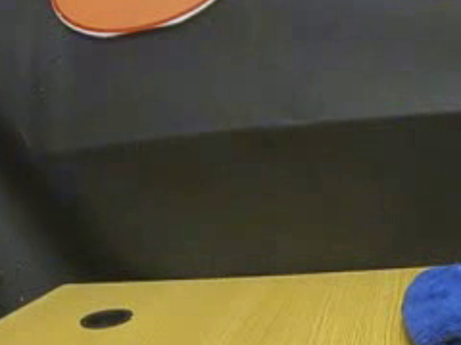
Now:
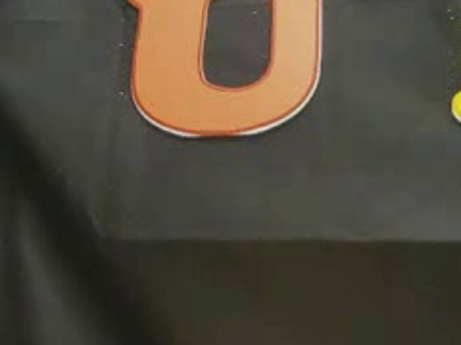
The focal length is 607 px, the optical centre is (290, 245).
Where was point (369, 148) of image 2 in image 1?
[302, 25]
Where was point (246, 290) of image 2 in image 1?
[187, 194]
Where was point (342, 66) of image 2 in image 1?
out of view
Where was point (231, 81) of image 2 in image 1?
out of view
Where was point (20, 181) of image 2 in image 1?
out of view
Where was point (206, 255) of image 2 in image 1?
[141, 161]
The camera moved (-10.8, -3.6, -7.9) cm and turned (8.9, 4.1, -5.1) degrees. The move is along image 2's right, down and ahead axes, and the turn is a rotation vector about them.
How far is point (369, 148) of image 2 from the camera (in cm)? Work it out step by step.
Same point in image 1: (302, 25)
Lens distortion: too large to triangulate
Estimated depth: about 72.0 cm
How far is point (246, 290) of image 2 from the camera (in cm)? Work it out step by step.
Same point in image 1: (187, 194)
Lens distortion: too large to triangulate
Estimated depth: about 74.2 cm
